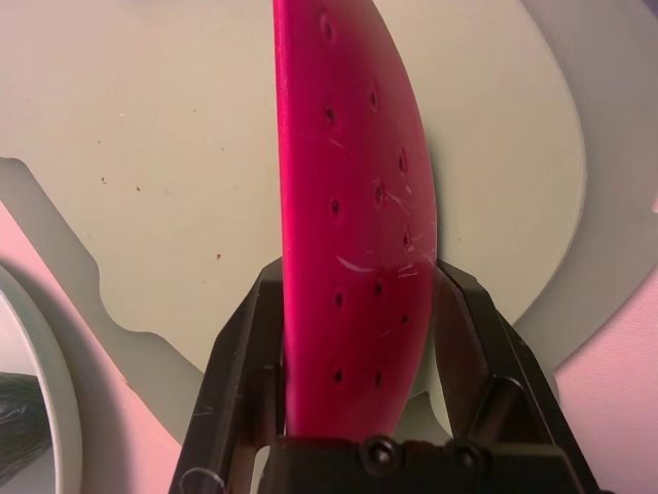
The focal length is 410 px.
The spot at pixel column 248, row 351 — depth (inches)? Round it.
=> 3 inches or so.
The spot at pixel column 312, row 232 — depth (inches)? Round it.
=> 3 inches or so.
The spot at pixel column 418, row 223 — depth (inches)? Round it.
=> 4 inches or so.
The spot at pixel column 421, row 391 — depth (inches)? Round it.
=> 5 inches or so.
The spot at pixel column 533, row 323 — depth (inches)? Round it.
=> 5 inches or so.
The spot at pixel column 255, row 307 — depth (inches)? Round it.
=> 4 inches or so.
